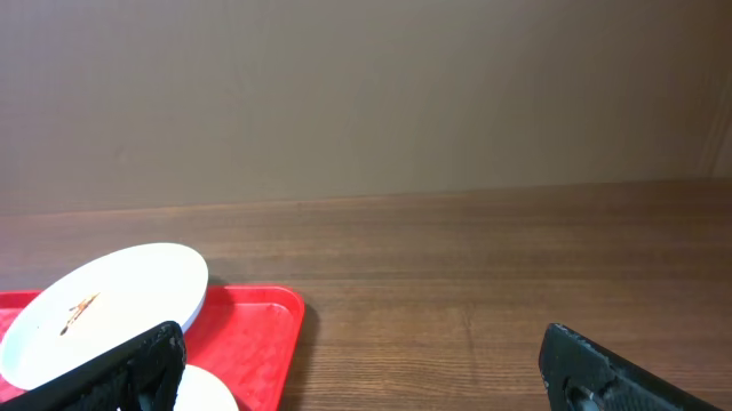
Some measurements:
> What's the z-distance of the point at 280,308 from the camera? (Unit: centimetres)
38.0cm
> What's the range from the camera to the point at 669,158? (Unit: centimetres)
54.9cm
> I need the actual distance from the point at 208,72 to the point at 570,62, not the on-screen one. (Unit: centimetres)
51.2cm
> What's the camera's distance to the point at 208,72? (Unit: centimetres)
54.4cm
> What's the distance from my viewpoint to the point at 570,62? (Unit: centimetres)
50.3cm
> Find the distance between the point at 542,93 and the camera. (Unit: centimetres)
52.3cm
